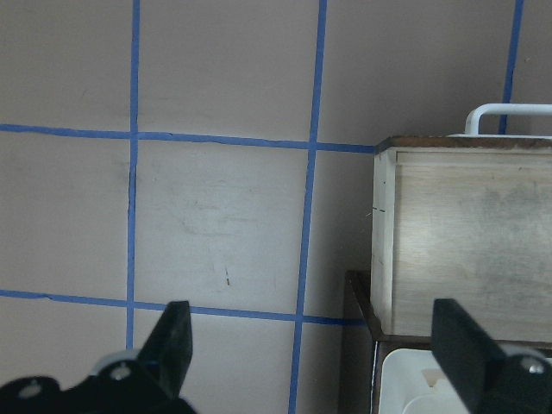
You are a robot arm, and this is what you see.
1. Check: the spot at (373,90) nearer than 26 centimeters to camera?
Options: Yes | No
No
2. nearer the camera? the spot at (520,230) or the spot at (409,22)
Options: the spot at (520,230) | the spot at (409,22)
the spot at (520,230)
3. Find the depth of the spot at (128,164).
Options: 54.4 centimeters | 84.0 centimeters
54.4 centimeters
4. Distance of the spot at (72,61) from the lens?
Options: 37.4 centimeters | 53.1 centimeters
53.1 centimeters
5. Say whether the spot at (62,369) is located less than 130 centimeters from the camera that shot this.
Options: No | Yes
Yes
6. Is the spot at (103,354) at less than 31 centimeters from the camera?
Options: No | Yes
No
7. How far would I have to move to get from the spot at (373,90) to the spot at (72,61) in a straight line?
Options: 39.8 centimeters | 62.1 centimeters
39.8 centimeters
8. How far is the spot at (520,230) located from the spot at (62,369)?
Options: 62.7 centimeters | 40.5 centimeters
62.7 centimeters
